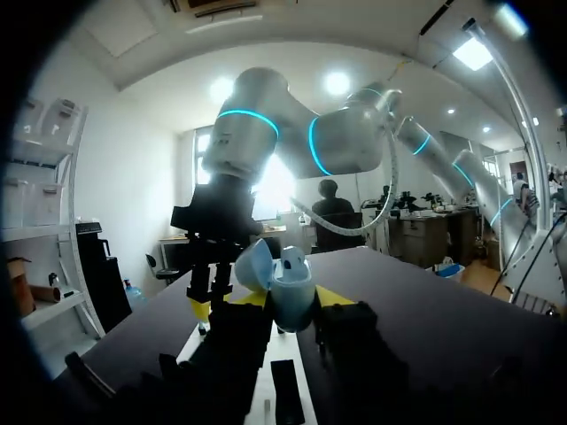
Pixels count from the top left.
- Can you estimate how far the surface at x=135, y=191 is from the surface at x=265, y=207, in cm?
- 169.6cm.
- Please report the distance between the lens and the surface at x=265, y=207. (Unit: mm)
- 2381mm.
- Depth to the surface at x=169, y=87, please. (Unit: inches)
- 58.4in.
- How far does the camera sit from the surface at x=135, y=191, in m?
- 1.597m.
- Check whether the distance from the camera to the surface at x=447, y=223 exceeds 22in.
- Yes.
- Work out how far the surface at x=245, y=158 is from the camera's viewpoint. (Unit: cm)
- 20.9cm.
